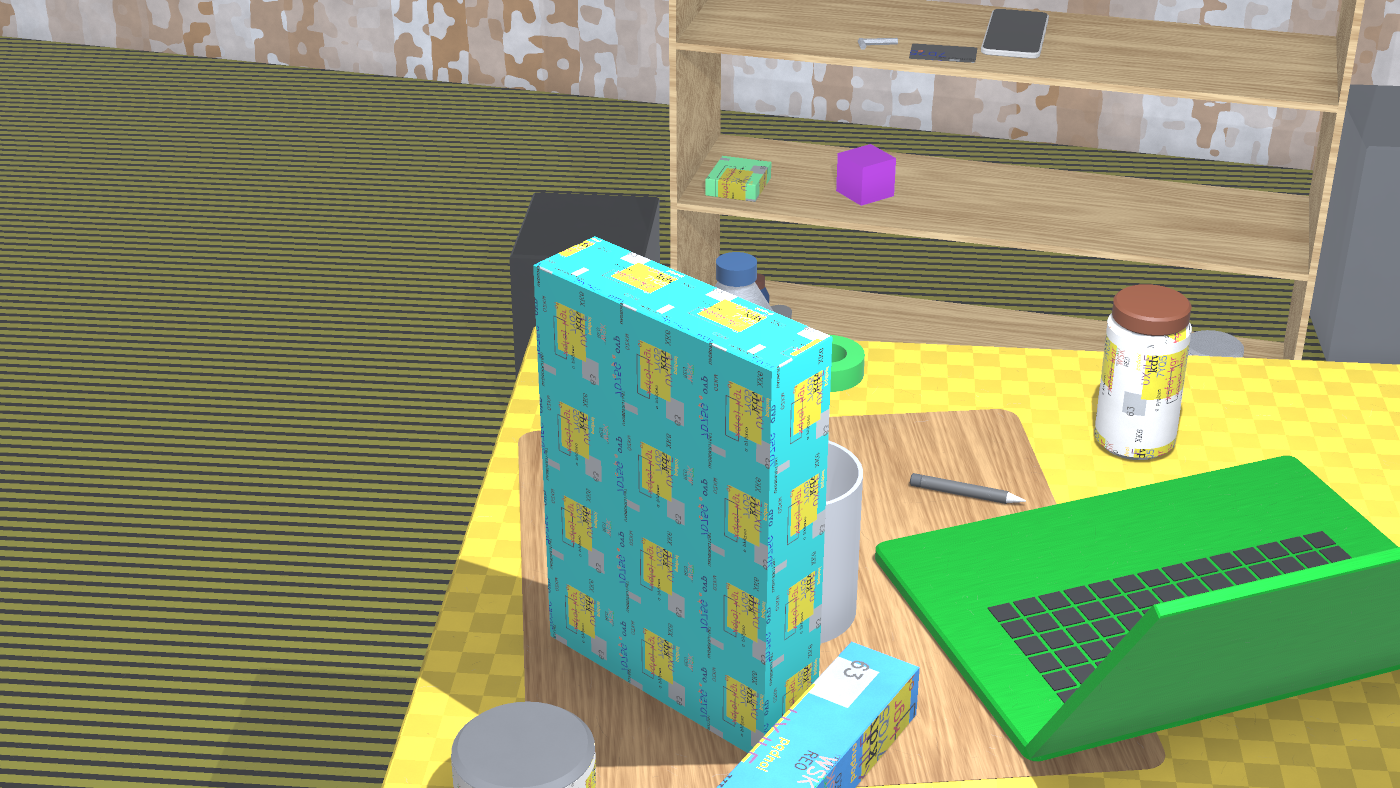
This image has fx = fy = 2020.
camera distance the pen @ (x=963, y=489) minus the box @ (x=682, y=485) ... 0.30 metres
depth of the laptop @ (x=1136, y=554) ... 1.40 metres
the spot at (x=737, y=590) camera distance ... 1.18 metres
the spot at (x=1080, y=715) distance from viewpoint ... 1.17 metres
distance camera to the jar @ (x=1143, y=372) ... 1.48 metres
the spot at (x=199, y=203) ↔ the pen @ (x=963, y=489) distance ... 2.72 metres
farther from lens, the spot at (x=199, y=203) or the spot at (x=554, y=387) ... The spot at (x=199, y=203)
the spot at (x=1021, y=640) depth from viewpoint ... 1.31 metres
